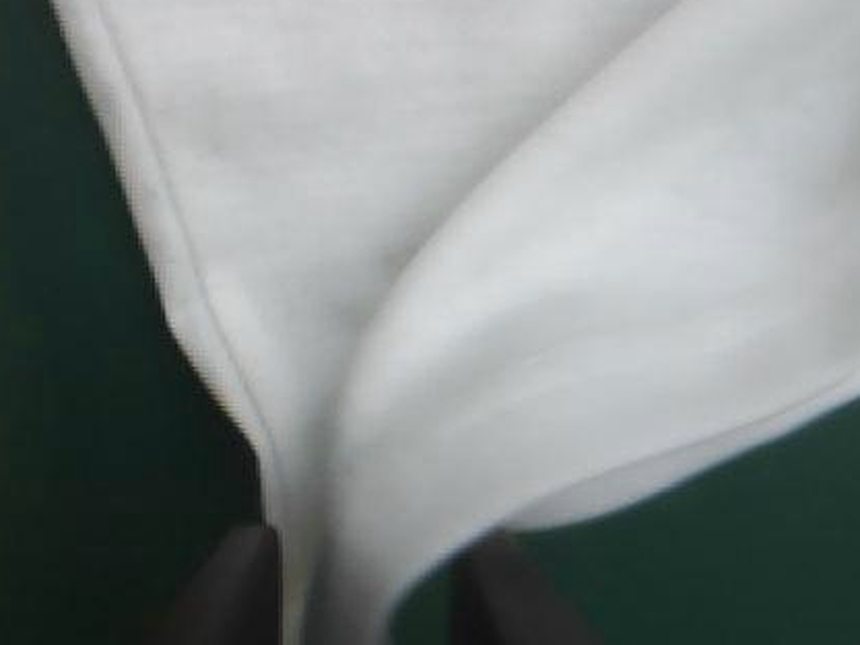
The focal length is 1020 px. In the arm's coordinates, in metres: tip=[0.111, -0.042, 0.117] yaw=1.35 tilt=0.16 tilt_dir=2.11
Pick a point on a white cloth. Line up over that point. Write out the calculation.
White cloth: at (541, 194)
Spot straight below the gripper: (364, 545)
Offset right in the picture ≈ 0.028 m
Offset up in the picture ≈ 0.042 m
Picture right, in the arm's axes = (cos(yaw), sin(yaw)) = (cos(1.35), sin(1.35)) = (0.219, 0.976)
Picture up, in the arm's axes = (-sin(yaw), cos(yaw)) = (-0.976, 0.219)
Move = offset right * picture right + offset up * picture up = 0.028 * (0.219, 0.976) + 0.042 * (-0.976, 0.219) = (-0.035, 0.037) m
New position = tip + move = (0.111, -0.042) + (-0.035, 0.037) = (0.076, -0.005) m
Length of the move = sqrt((-0.035)^2 + 0.037^2) = 0.051 m
Lined up to begin with (within 0.02 m)? 0.051 >= 0.02, so no
